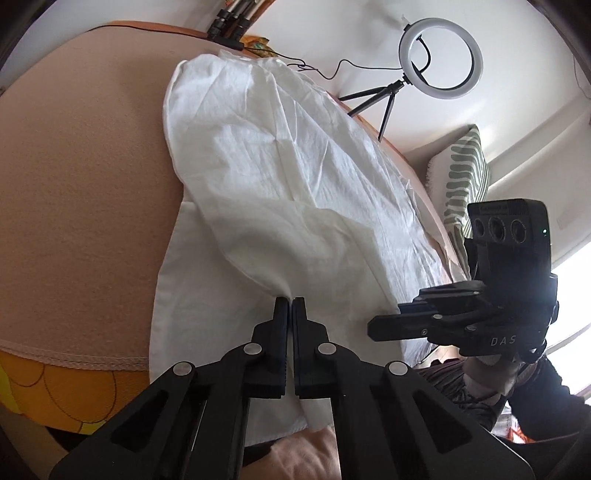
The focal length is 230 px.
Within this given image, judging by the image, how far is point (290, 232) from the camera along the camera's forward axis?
0.499ft

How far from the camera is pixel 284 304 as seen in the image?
4.52 inches

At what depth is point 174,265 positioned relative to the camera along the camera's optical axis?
0.370ft

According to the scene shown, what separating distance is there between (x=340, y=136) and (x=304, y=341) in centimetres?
32.2

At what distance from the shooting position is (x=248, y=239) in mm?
138

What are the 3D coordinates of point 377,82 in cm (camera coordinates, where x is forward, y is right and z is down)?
(53.8, 26.6, -50.1)

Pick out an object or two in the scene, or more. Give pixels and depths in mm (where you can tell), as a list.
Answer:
- white garment (281,177): 196 mm
- ring light (440,59)
- striped cushion (462,177): 770 mm
- worktop (81,207)

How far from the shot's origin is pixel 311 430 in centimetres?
11.0

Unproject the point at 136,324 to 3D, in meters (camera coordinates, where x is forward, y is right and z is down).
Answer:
(0.086, -0.075, 0.039)

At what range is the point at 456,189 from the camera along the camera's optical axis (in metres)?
0.792

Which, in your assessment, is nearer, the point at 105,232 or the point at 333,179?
the point at 105,232

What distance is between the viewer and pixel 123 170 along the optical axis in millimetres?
113

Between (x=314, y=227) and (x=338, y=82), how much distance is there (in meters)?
0.604

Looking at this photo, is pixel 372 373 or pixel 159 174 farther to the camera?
pixel 159 174

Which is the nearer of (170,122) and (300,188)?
(170,122)

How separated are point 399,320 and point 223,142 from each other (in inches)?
7.68

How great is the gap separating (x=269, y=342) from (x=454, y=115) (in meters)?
1.070

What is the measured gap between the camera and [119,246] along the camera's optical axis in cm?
9.7
